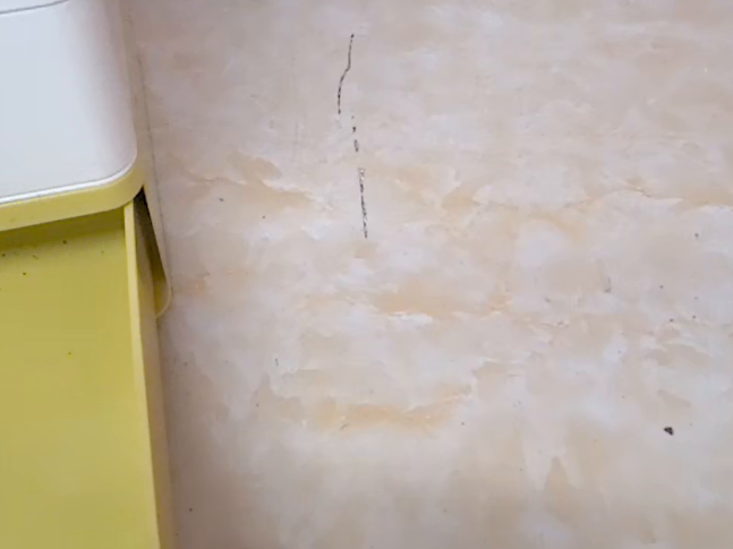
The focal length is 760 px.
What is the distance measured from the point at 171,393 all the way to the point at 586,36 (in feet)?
0.975

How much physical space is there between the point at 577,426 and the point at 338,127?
18.2 cm

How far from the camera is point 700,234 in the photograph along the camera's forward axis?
352 millimetres

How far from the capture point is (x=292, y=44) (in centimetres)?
43.2

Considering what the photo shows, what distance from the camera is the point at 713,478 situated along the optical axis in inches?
10.93

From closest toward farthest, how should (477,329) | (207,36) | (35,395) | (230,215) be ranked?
(35,395) < (477,329) < (230,215) < (207,36)

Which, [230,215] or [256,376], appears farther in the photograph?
[230,215]

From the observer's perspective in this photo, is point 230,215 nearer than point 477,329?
No

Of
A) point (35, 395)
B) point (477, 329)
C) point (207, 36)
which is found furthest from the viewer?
point (207, 36)

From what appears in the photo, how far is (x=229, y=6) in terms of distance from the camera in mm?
455

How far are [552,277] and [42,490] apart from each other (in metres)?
0.218

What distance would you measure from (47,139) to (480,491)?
0.594 feet

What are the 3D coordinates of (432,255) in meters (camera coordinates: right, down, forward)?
(0.027, -0.007, 0.337)

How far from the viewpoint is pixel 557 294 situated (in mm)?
327

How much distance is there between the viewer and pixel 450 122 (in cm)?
39.5

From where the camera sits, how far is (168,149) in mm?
374

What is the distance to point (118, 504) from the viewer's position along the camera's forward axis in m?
0.253

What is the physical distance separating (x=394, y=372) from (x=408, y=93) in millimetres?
165

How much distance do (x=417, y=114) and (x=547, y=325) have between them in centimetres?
13.3

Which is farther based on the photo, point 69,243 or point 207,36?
point 207,36

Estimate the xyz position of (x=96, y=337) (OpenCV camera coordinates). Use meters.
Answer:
(-0.108, 0.024, 0.292)

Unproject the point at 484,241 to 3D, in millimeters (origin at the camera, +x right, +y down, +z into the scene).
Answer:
(50, -12, 343)

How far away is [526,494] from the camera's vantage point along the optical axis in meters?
0.270
